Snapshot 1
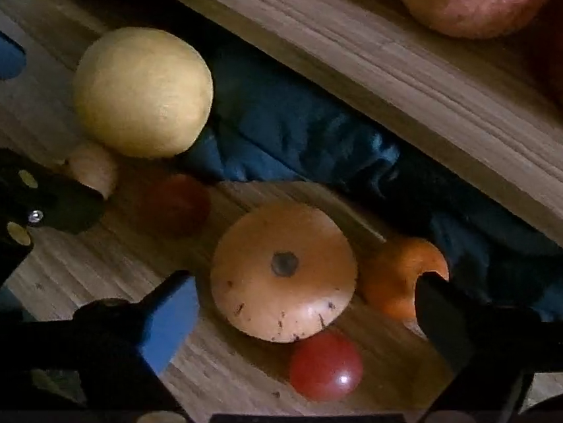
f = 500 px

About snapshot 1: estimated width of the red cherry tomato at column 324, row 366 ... 24 millimeters
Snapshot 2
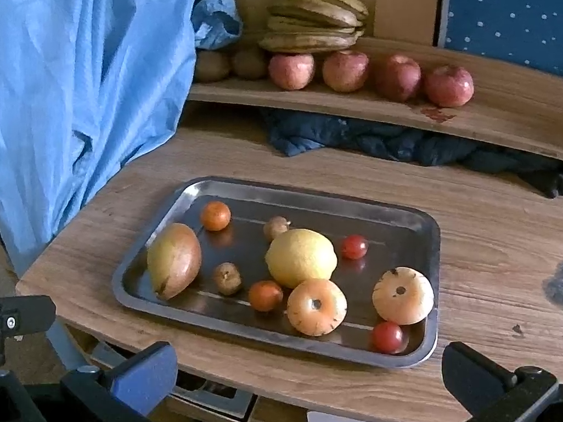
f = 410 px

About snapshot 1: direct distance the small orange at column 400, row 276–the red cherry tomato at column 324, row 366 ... 41 millimeters
